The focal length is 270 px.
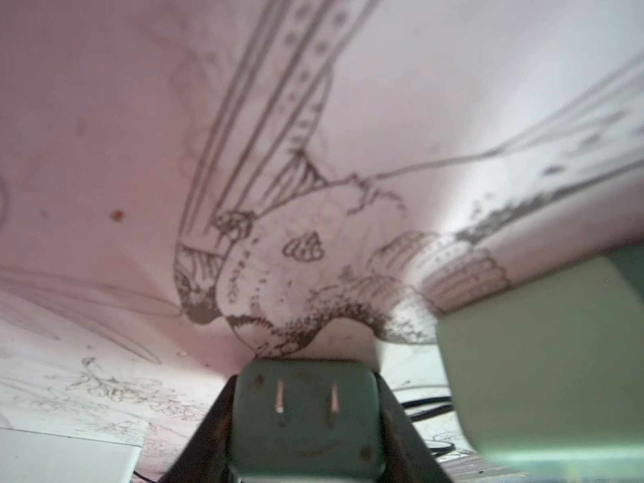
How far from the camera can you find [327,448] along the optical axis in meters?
0.07

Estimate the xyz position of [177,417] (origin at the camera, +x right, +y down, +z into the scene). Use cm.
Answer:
(-7.8, 8.8, 14.3)

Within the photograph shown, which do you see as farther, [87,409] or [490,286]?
[87,409]

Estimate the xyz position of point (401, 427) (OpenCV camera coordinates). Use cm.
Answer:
(2.0, 4.5, 7.3)

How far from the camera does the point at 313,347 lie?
0.262 ft

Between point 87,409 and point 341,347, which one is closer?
point 341,347

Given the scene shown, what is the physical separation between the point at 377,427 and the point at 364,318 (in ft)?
0.09

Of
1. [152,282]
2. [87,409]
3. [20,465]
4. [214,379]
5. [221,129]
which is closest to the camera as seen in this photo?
[221,129]

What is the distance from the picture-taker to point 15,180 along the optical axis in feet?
0.12

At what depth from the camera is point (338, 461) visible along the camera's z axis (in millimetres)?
68

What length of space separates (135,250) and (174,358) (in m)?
0.05

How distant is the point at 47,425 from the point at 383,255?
237 mm

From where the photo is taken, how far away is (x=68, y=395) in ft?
0.38

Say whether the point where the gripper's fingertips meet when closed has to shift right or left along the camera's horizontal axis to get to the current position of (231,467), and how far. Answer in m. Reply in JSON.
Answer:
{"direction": "left", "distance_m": 0.017}

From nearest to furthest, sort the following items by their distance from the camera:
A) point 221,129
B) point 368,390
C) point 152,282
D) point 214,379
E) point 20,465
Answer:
point 221,129
point 152,282
point 368,390
point 214,379
point 20,465

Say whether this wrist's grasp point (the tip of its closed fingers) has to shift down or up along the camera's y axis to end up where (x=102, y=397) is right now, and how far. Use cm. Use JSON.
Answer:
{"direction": "down", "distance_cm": 1.8}

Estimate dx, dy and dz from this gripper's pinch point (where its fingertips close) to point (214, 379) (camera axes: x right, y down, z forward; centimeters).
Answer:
(-3.5, -0.1, 0.5)

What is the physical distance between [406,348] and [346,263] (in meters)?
0.04

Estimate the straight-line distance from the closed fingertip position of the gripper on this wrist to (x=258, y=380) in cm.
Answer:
2.6

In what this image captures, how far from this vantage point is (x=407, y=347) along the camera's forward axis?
0.262 ft

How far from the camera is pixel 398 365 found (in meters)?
0.09

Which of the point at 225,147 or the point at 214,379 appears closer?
the point at 225,147

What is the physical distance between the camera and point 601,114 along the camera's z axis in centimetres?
3.4

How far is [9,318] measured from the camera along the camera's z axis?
0.221 feet

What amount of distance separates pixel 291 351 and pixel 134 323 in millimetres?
44

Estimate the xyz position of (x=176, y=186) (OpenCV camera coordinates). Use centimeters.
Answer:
(-2.2, -0.8, 3.9)

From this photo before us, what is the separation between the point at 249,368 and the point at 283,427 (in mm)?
18
